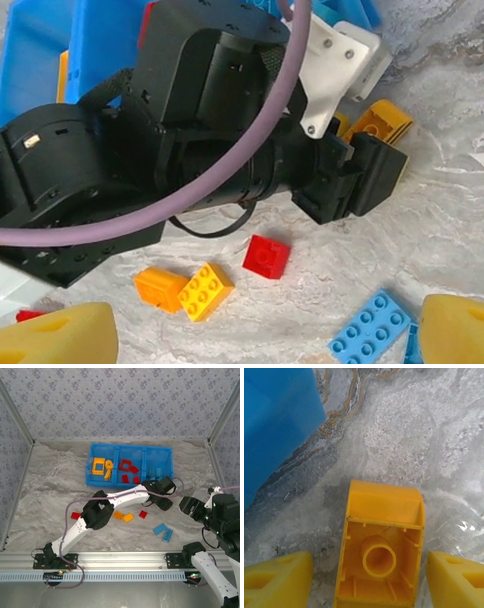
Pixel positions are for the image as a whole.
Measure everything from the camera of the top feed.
The gap between the jaw tips and the red brick at (266, 254) is about three hundred five millimetres.
